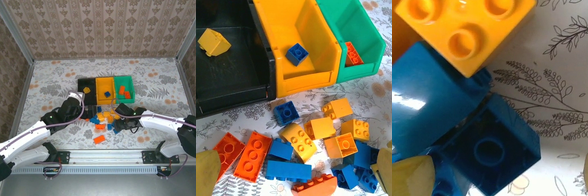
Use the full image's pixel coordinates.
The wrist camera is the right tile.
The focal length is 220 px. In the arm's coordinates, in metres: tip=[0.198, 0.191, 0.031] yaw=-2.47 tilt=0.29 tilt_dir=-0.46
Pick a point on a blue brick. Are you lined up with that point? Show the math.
Blue brick: at (488, 154)
Where the gripper would land: (510, 161)
Gap right in the picture ≈ -0.009 m
Gap up in the picture ≈ 0.003 m
Picture right, in the arm's axes = (cos(yaw), sin(yaw)) = (cos(-2.47), sin(-2.47)) = (-0.783, -0.622)
Picture up, in the arm's axes = (-sin(yaw), cos(yaw)) = (0.622, -0.783)
Move = gap right · picture right + gap up · picture up = -0.009 · (-0.783, -0.622) + 0.003 · (0.622, -0.783) = (0.009, 0.003) m
New position = tip + move = (0.198, 0.191) + (0.009, 0.003) = (0.207, 0.194) m
Distance to move = √(0.009² + 0.003²) = 0.009 m
Lined up (within 0.02 m)? 0.009 < 0.02, so yes
